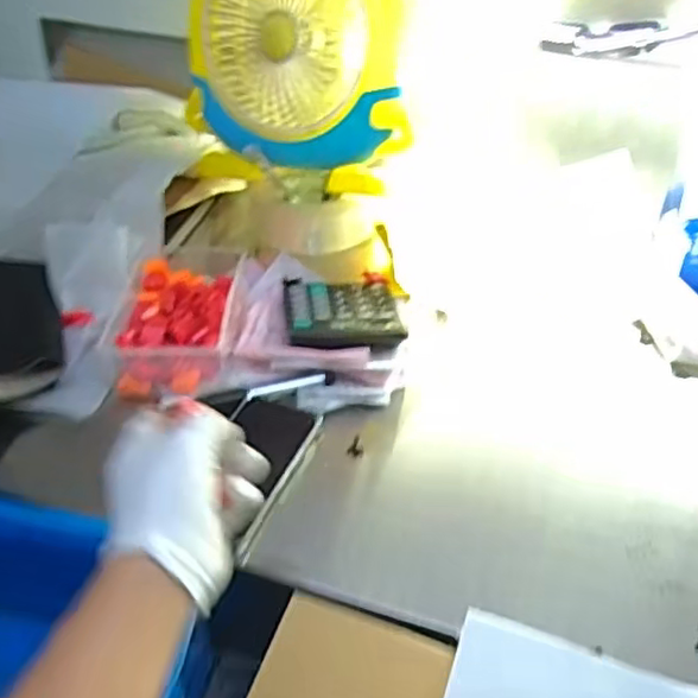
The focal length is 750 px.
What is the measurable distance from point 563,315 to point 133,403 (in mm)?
479

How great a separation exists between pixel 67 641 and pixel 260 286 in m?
0.54

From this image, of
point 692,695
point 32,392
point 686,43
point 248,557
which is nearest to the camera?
point 692,695

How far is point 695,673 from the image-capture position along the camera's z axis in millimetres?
502

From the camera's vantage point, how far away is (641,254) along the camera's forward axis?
2.756 feet

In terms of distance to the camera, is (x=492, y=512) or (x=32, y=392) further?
(x=32, y=392)

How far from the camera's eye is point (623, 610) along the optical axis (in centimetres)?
54.3

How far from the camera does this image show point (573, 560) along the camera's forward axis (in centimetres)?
57.7

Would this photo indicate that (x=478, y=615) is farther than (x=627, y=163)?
No

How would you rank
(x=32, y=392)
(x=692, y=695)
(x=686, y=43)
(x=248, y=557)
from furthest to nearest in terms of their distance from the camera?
(x=686, y=43), (x=32, y=392), (x=248, y=557), (x=692, y=695)

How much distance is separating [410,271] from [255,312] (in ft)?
0.62

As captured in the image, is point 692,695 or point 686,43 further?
point 686,43

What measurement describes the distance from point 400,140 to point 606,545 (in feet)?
1.46

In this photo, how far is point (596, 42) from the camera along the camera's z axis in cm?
82.8

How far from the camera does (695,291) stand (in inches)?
32.25

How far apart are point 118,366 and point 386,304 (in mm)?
277

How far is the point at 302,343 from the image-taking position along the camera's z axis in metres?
0.74

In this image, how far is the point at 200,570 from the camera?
394 millimetres

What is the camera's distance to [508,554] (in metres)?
0.58

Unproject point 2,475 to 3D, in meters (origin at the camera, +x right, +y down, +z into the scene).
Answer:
(-0.324, 0.119, 0.712)

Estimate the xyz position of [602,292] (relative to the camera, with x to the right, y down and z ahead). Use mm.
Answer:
(287, -64, 847)

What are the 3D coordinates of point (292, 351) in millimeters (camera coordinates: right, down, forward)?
(-53, 3, 717)

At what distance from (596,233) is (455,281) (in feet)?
0.55
